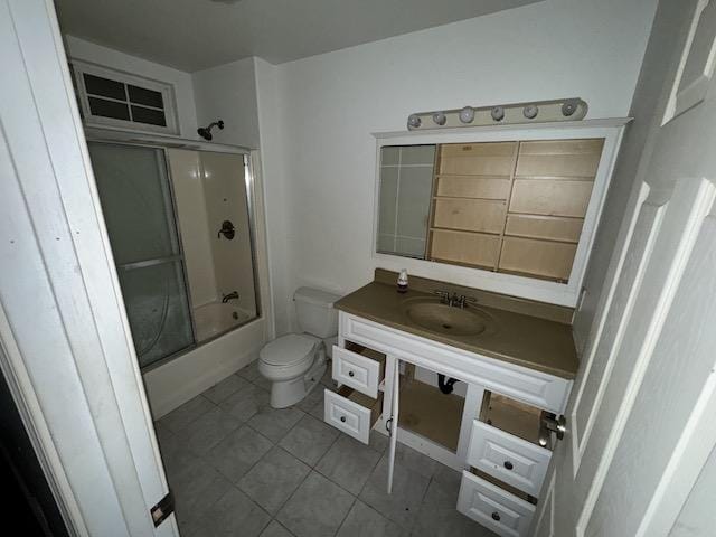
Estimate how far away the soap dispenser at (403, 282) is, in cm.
173.2
